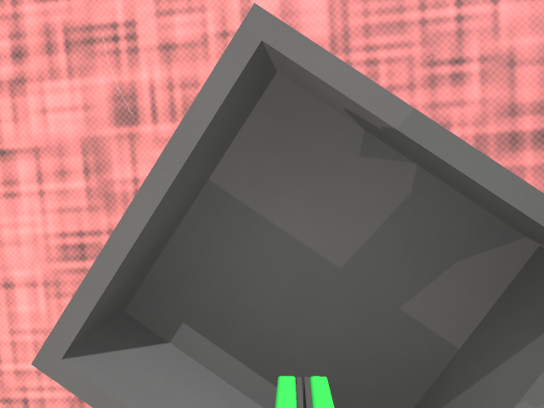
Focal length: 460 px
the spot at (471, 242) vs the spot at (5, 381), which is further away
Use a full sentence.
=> In terms of distance to the camera, between the spot at (471, 242) and the spot at (5, 381) the larger belongs to the spot at (5, 381).
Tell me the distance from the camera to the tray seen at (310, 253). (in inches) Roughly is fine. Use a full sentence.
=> Relative to the camera, the tray seen at (310, 253) sits at a depth of 6 in.
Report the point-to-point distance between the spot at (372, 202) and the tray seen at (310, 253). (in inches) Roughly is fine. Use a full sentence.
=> In the real scene, the spot at (372, 202) and the tray seen at (310, 253) are separated by 1 in, point to point.
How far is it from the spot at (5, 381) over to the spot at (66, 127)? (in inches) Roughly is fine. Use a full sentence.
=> Going straight from the spot at (5, 381) to the spot at (66, 127) covers 4 in.
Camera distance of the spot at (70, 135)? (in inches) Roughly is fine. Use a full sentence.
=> By my estimate, the spot at (70, 135) is 6 in from the camera.
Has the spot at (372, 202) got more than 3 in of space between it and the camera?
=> Yep.
